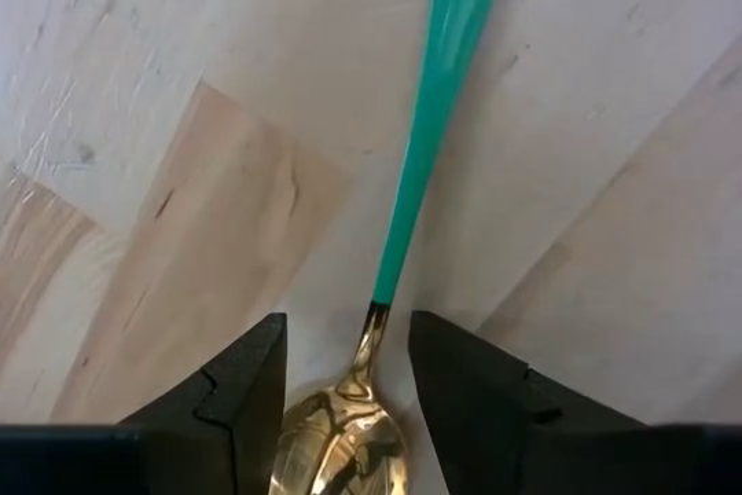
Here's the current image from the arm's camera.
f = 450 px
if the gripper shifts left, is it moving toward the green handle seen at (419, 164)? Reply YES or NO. NO.
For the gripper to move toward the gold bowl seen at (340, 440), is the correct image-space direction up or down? Down.
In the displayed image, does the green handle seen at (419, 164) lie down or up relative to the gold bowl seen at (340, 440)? Up.
